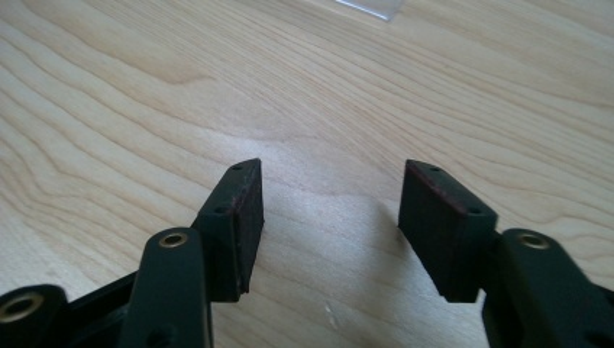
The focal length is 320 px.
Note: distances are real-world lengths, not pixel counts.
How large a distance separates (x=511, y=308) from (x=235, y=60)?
137 mm

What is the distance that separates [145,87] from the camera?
136 mm

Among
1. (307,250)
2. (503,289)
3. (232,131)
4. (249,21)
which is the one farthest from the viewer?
(249,21)

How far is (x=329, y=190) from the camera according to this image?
0.119 metres

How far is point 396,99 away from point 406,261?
72mm

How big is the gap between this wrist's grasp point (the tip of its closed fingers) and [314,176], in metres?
0.012

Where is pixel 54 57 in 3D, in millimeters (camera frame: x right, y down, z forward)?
(-114, -53, 141)

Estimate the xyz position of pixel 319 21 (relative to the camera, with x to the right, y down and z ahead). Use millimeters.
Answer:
(7, -78, 161)

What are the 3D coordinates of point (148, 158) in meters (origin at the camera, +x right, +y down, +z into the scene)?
(-0.061, -0.006, 0.121)

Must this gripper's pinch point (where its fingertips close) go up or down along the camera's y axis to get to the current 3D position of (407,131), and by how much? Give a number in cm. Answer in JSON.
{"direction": "up", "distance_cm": 2.5}

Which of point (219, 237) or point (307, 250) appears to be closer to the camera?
point (219, 237)

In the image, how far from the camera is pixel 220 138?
4.98 inches

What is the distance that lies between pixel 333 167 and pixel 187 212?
5.7 cm

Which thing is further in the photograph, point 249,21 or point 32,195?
point 249,21

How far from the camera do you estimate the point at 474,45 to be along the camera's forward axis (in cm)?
16.0

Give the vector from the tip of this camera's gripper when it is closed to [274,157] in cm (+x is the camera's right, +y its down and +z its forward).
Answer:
(-2.1, -1.3, 1.2)

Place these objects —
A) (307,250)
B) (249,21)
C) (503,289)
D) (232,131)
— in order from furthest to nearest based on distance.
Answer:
(249,21)
(232,131)
(307,250)
(503,289)

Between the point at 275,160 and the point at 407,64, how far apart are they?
0.082 metres

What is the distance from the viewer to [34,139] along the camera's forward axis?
4.79 inches

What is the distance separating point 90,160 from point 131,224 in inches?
1.29

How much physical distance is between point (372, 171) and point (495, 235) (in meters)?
0.059

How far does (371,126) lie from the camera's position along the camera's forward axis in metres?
0.133

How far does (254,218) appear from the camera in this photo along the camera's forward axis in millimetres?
85

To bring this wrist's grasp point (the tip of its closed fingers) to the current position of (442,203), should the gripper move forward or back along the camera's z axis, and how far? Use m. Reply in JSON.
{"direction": "back", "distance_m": 0.037}

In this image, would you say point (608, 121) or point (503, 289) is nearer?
point (503, 289)

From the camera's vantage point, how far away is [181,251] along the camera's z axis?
6.1 cm

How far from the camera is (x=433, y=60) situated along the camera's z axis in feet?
0.503
